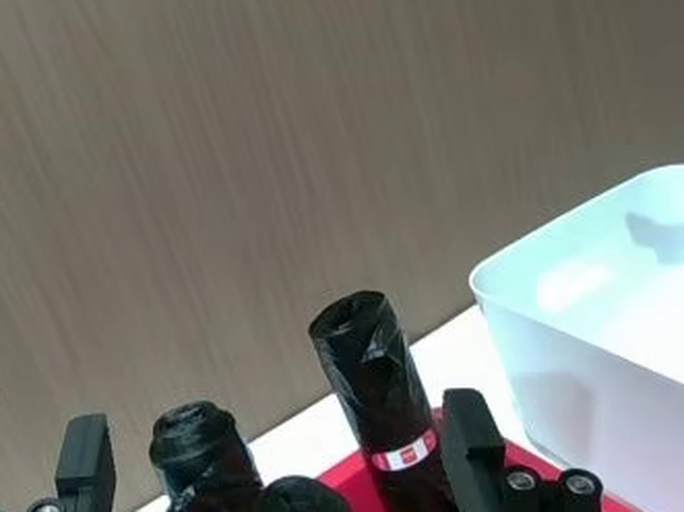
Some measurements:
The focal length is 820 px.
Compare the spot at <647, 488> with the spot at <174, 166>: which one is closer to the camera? spot at <647, 488>
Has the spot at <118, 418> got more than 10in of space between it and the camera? Yes
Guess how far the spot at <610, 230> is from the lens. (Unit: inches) 22.7
